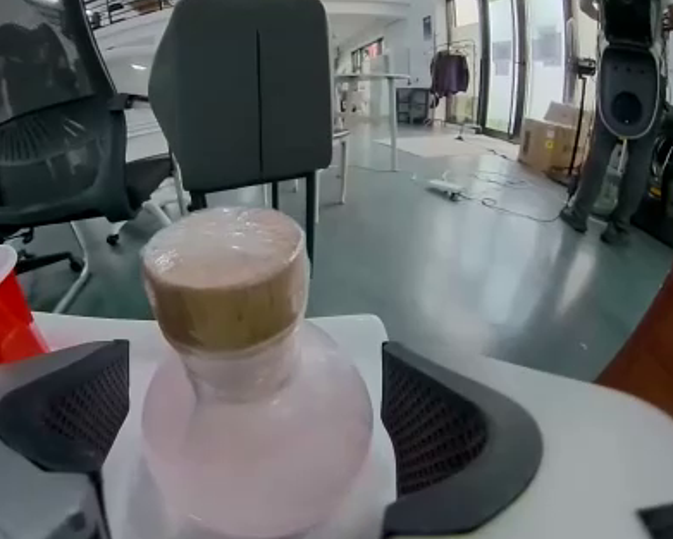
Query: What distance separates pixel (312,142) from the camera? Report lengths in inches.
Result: 22.4 inches
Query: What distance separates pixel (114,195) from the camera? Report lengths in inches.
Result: 15.6 inches
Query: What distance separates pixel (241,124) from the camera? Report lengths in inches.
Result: 17.9 inches
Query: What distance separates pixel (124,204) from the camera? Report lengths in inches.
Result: 16.6 inches
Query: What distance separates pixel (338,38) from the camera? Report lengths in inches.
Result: 171.3 inches
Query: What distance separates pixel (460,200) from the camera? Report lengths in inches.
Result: 63.9 inches
